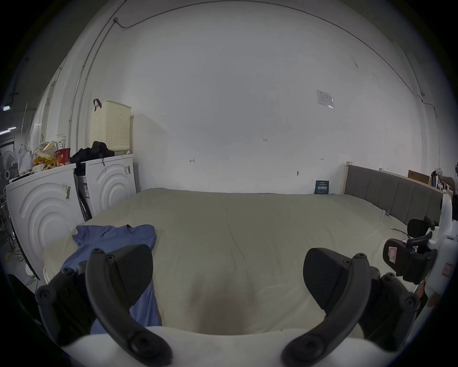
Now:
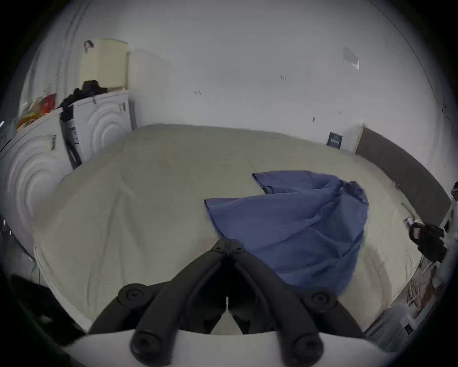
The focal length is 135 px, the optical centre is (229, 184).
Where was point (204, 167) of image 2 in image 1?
[191, 236]
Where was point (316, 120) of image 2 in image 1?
[300, 173]
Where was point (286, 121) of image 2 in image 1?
[271, 180]
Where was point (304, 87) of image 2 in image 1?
[285, 144]
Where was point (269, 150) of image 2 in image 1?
[250, 215]
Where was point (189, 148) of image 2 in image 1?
[182, 217]
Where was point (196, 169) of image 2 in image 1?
[184, 238]
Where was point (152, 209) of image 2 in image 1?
hidden
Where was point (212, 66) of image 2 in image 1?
[203, 137]
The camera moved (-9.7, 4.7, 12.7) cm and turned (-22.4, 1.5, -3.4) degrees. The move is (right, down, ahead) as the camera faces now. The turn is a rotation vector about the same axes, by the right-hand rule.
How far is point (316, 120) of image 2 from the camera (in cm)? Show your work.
In image 1: (300, 173)
Lens distortion: too large to triangulate
Depth by eye ~ 93.2 cm
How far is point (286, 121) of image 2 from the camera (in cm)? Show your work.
In image 1: (271, 180)
Lens distortion: too large to triangulate
Depth by eye ~ 97.1 cm
